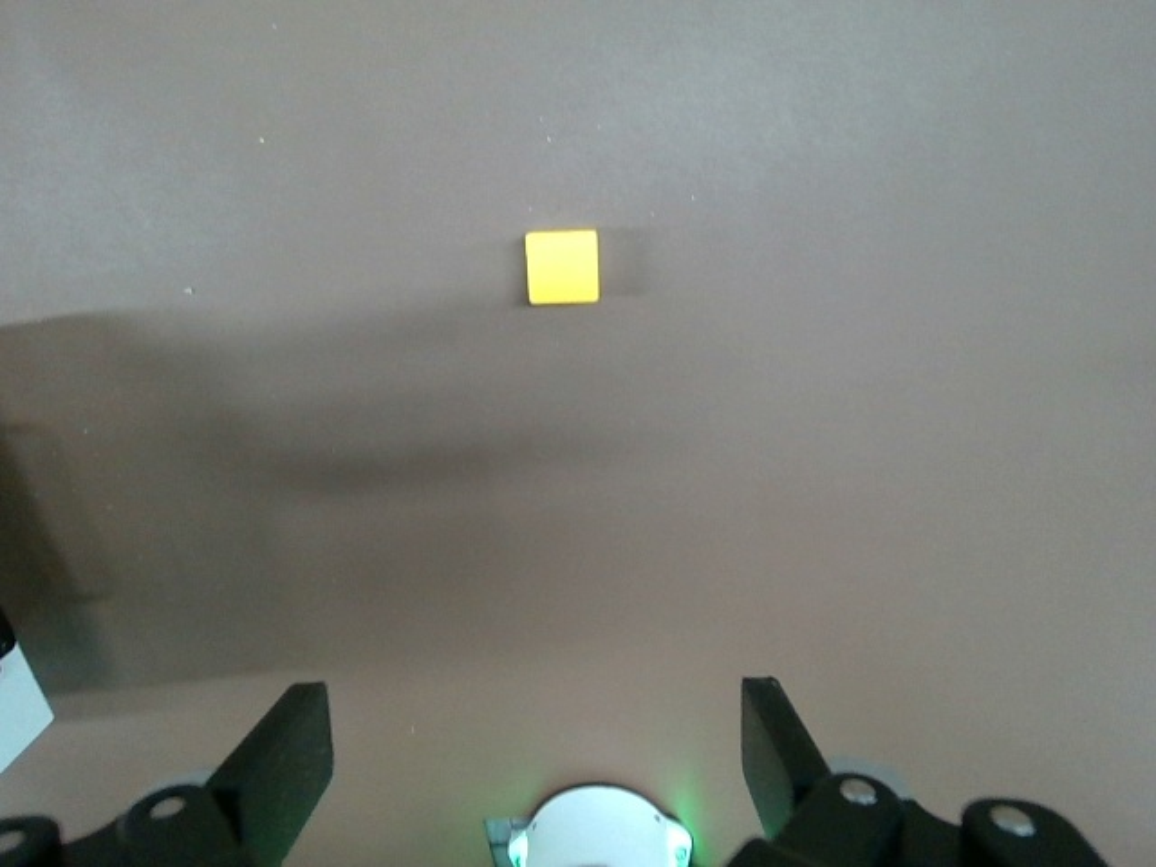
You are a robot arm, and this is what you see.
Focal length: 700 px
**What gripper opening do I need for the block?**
About 4.8 centimeters.

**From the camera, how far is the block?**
48.3 centimeters or so.

